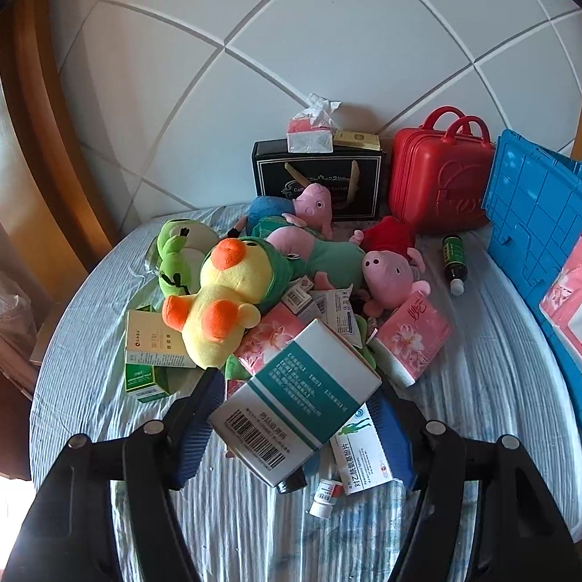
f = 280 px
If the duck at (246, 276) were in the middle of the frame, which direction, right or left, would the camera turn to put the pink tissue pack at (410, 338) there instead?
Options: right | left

right

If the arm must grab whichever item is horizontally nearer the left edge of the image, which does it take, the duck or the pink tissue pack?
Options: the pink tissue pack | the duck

the duck

